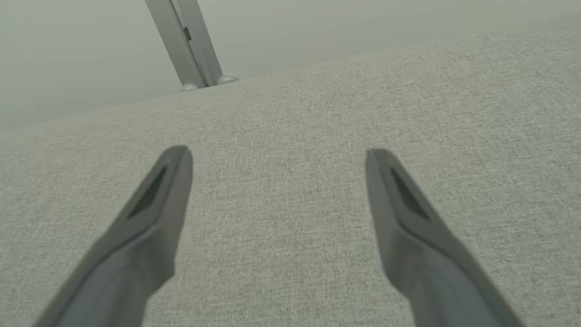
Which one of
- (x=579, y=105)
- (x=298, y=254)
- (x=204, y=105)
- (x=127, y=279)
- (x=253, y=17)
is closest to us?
(x=127, y=279)

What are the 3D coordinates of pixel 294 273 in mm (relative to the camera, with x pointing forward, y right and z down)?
(231, 2, 56)

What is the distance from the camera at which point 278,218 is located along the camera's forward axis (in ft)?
0.857

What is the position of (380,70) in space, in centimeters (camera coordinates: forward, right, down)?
(38.5, 7.8, -8.1)

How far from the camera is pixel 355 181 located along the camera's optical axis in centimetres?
27.2

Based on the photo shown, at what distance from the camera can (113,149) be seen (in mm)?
366

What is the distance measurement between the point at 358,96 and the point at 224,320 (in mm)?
205

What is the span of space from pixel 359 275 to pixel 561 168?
130 mm

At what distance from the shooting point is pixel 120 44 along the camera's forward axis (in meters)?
0.704

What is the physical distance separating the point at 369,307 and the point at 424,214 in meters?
0.133

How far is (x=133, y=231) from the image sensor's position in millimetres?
81

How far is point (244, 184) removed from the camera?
290 mm

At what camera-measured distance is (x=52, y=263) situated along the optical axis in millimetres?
274

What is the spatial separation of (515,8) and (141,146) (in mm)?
612

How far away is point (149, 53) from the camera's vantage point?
2.344ft

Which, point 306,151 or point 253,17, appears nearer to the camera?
point 306,151

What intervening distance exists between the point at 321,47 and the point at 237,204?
0.494 metres

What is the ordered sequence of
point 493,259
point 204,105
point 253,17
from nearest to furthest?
point 493,259
point 204,105
point 253,17

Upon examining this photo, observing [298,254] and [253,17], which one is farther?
[253,17]

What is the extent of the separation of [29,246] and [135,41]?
19.34 inches

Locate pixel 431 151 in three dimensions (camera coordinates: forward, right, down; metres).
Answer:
(0.282, 0.088, -0.008)

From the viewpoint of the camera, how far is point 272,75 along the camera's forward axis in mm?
437

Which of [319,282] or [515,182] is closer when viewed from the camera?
[319,282]
